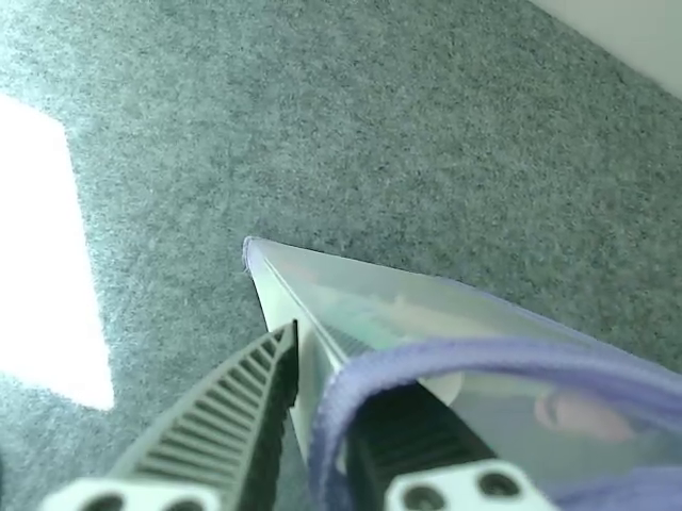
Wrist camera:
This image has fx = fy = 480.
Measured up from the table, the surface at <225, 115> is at 0 inches.
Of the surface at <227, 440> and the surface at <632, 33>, the surface at <632, 33> is lower.
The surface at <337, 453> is 7 inches above the table.
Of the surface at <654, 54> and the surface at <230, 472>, the surface at <230, 472> is higher.
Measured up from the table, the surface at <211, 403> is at 7 inches.
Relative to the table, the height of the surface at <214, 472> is 8 inches.
